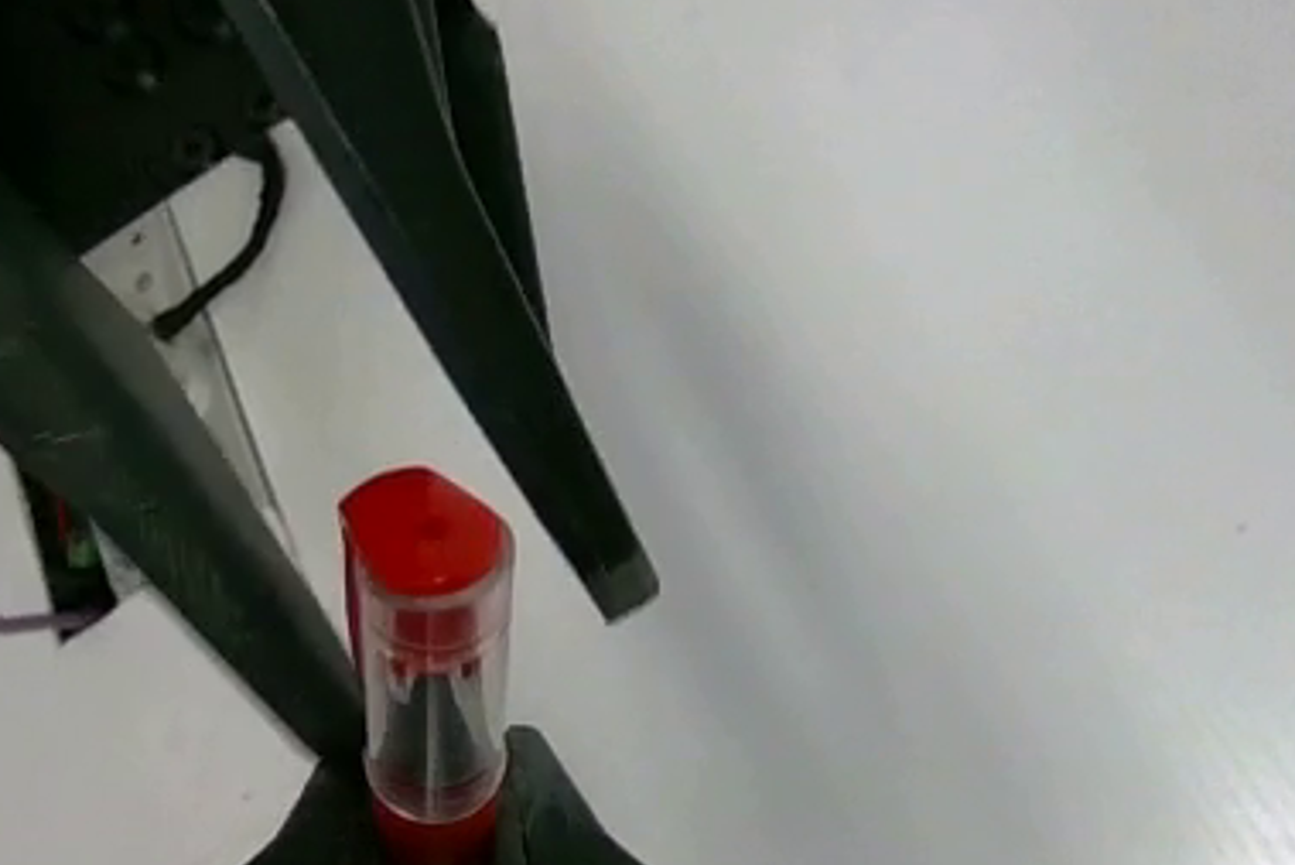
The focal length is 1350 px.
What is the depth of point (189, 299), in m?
0.612
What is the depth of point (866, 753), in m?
0.446
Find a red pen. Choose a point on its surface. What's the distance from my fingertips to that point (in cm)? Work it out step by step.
Where the fingertips would meet: at (440, 753), depth ~ 14.9 cm
Red pen: at (428, 555), depth ~ 8.9 cm
Ahead = object depth - fingertip depth = 8.9 - 14.9 = -6.0 cm
Right of the fingertips ~ 0.0 cm
Down from the fingertips ~ -2.2 cm
Straight-line distance = sqrt(ahead**2 + right**2 + down**2) = sqrt((-6.0)**2 + 0.0**2 + (-2.2)**2) = 6.4 cm
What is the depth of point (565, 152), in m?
0.546
